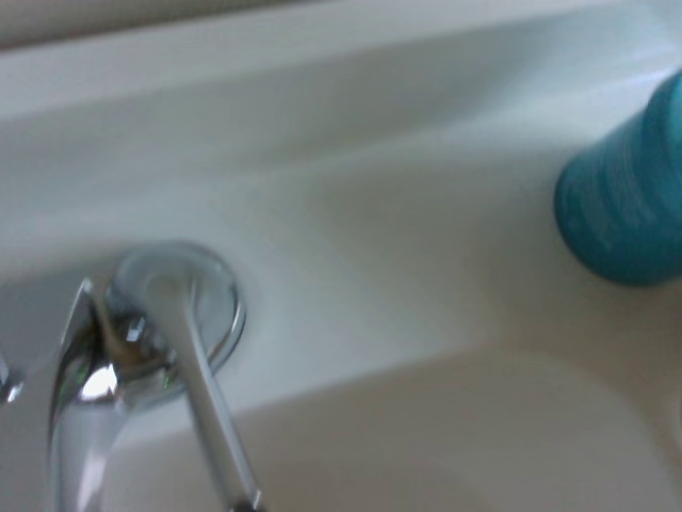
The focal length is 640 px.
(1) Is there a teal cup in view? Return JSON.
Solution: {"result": true}
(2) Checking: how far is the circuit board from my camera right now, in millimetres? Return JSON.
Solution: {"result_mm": null}
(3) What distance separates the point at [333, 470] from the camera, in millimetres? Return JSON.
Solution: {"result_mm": 197}
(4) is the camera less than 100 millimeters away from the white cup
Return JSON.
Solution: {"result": null}
